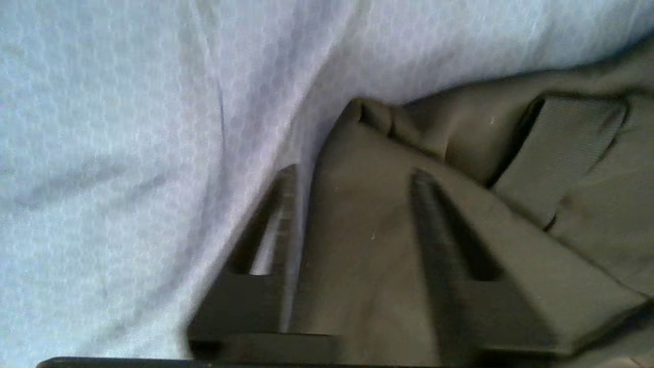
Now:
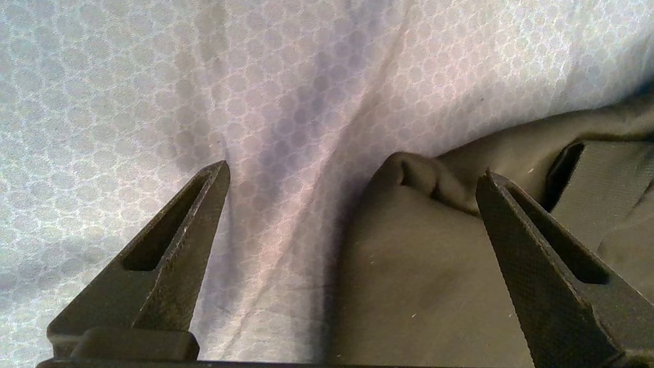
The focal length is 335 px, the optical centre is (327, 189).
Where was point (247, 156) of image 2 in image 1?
[236, 96]
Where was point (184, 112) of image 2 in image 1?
[185, 56]
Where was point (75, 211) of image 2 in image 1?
[104, 132]
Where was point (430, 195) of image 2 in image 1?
[387, 134]
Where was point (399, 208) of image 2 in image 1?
[357, 142]
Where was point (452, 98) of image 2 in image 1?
[420, 52]
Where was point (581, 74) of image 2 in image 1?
[559, 34]
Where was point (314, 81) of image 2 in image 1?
[292, 32]
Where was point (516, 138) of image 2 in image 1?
[479, 91]
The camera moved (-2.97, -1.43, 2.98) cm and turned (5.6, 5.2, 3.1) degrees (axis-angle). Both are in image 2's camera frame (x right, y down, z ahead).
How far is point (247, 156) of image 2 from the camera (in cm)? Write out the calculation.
Same point in image 1: (236, 96)
Lens distortion: small
Without the rotation = (236, 96) rotated by (-5.6, -5.2, -3.1) degrees = (201, 134)
Shift in x = 201 - 247 = -46 px
Pixels from centre = 201 - 327 = -126 px
Depth = (focal length * move right - pixels from centre * move ahead) / shift = (335 * (-2.97) - (-126) * 2.98) / (-46) = (-994.95 - (-375.48)) / (-46) = -619.47 / (-46) = 13.5 cm
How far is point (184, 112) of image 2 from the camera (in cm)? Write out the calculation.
Same point in image 1: (185, 56)
Lens distortion: small
Without the rotation = (185, 56) rotated by (-5.6, -5.2, -3.1) degrees = (147, 96)
Shift in x = 147 - 184 = -37 px
Pixels from centre = 147 - 327 = -180 px
Depth = (focal length * move right - pixels from centre * move ahead) / shift = (335 * (-2.97) - (-180) * 2.98) / (-37) = (-994.95 - (-536.4)) / (-37) = -458.55 / (-37) = 12.4 cm
